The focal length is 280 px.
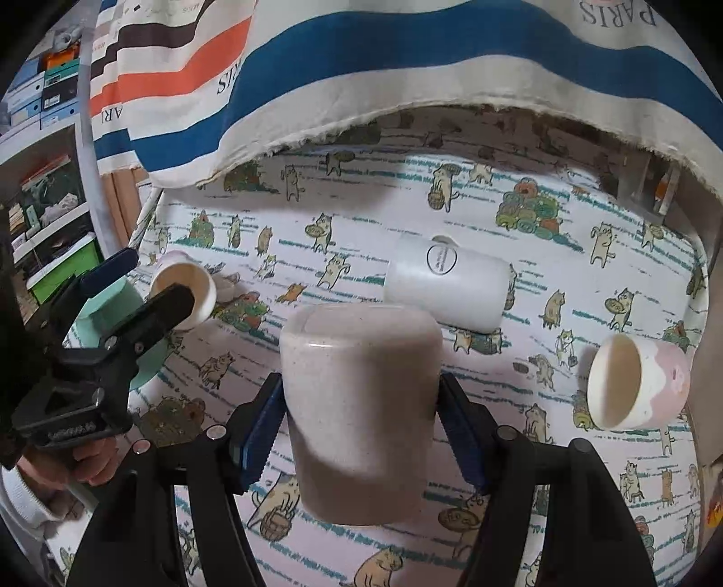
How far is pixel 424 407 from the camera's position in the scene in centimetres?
9.3

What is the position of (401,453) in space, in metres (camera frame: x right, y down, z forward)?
(0.015, 0.054, 0.090)

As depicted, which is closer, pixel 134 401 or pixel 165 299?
pixel 165 299

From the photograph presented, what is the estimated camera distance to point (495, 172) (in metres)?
0.24

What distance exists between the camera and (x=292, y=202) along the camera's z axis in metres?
0.35

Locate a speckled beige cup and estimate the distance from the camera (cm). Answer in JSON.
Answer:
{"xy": [362, 407], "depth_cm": 8.5}

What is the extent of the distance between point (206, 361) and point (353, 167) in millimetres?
265

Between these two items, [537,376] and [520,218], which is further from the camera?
[520,218]

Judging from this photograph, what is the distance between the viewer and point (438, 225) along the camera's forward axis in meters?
0.30

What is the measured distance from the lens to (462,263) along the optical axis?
22.9cm

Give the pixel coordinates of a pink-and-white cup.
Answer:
(637,382)

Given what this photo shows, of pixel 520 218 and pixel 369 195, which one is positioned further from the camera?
pixel 369 195

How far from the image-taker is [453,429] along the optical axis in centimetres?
8.8

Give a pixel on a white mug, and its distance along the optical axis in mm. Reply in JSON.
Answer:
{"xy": [448, 282], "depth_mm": 230}

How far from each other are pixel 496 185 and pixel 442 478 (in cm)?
27.1

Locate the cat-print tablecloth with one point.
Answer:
(661,467)

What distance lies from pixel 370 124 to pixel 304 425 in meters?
0.43

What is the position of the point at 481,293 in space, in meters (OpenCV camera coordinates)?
(0.103, -0.010, 0.222)

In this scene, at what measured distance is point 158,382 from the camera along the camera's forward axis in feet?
0.69

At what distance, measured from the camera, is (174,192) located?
1.342 feet

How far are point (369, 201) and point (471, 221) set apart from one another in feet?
0.40
